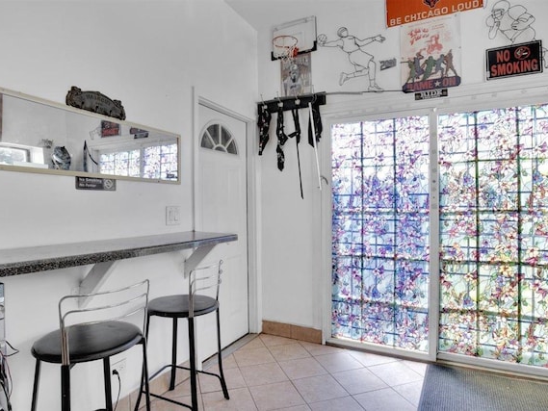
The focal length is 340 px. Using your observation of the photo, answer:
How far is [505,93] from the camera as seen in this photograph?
2.33m

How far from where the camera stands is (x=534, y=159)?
231 cm

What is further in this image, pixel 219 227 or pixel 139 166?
pixel 219 227

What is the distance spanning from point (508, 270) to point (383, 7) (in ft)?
7.21

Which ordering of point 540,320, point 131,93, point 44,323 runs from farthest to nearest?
point 540,320
point 131,93
point 44,323

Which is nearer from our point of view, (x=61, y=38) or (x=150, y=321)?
(x=61, y=38)

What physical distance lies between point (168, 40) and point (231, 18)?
869mm

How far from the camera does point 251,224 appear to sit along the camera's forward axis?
3101mm

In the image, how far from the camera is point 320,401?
2.06 meters

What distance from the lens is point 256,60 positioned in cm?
315

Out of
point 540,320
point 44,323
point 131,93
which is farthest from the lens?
point 540,320

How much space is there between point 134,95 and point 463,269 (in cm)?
251

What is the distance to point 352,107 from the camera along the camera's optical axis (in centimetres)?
278

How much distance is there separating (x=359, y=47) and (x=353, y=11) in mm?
313

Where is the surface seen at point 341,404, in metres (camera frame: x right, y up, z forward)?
(0.40, -1.19, 2.03)

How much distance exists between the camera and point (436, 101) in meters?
2.52

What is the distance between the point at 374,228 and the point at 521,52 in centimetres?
157

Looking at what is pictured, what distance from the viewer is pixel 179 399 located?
2065 millimetres

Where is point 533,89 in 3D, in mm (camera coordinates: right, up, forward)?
(1746, 779, 2264)

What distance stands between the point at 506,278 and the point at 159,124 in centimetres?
257

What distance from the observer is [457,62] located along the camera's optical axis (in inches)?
96.7

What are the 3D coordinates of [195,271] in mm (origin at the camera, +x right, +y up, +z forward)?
(-557, -476, 2458)
